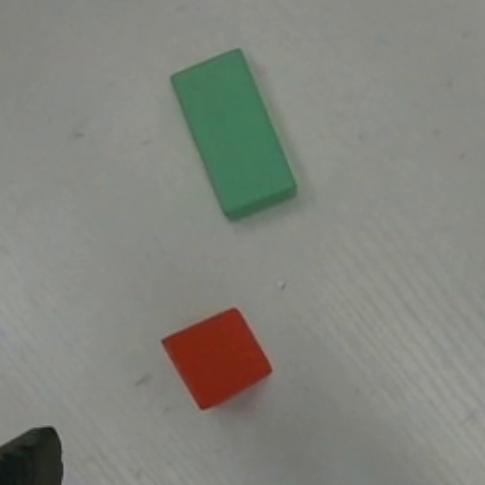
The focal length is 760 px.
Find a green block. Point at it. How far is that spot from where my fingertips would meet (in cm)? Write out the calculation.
Where the fingertips would meet: pixel (292, 426), depth ≈ 14.9 cm
Green block: pixel (242, 156), depth ≈ 28.0 cm
Forward = object depth − fingertip depth = 28.0 − 14.9 = 13.1 cm
Right of the fingertips ≈ -2.0 cm
Down from the fingertips ≈ -8.5 cm
Straight-line distance = √(forward² + right² + down²) = √(13.1² + (-2.0)² + (-8.5)²) = 15.7 cm
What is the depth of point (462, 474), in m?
0.284
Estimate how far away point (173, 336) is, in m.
0.269
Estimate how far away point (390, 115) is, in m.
0.290
